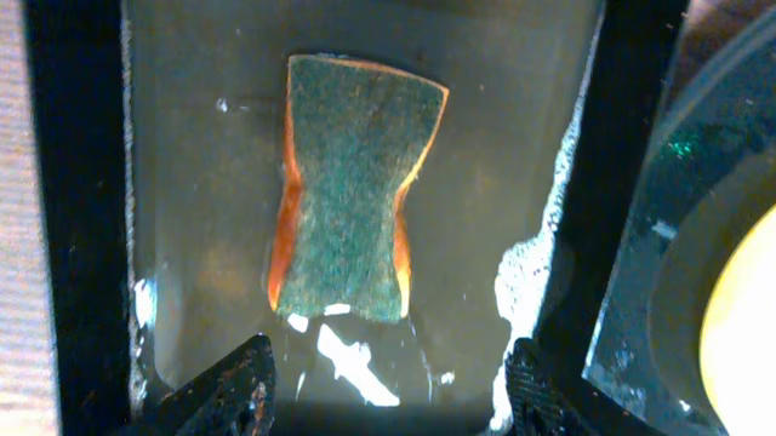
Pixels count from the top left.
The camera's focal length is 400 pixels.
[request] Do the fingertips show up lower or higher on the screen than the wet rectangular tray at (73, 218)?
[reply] Lower.
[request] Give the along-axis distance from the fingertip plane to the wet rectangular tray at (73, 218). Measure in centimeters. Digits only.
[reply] 3.8
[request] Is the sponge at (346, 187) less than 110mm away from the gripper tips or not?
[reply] Yes.
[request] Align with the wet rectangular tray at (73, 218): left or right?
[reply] left
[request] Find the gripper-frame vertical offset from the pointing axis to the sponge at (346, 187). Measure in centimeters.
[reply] up 2.4
